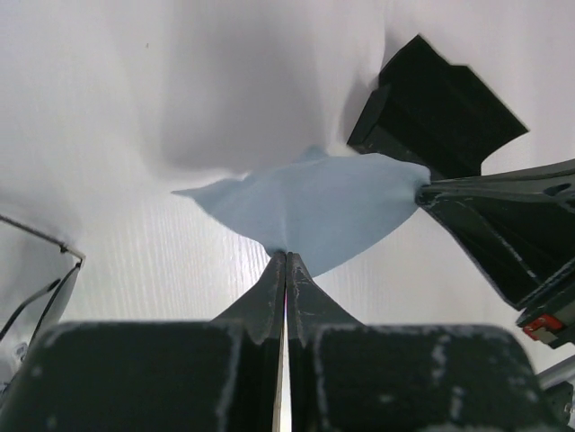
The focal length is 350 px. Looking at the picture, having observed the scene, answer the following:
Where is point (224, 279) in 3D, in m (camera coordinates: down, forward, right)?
(0.049, 0.269, -0.048)

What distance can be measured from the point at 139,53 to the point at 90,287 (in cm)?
15.6

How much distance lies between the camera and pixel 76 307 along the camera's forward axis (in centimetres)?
23.0

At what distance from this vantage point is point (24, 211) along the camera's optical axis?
21.1 cm

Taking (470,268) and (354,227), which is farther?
(470,268)

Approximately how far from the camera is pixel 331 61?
0.926ft

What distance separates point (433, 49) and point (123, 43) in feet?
0.794

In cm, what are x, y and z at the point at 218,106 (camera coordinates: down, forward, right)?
(-7.7, 24.9, -4.9)

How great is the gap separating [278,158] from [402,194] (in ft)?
0.359

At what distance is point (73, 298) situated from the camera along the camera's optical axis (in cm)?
22.9

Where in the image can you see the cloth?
(314,207)

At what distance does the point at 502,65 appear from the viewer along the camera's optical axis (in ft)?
1.190

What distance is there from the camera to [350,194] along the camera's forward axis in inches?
7.55

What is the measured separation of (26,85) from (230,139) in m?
0.124

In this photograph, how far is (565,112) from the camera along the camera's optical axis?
41.8 centimetres

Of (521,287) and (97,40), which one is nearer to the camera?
(521,287)

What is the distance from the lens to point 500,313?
1.386 ft

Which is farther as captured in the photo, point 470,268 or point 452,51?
point 470,268
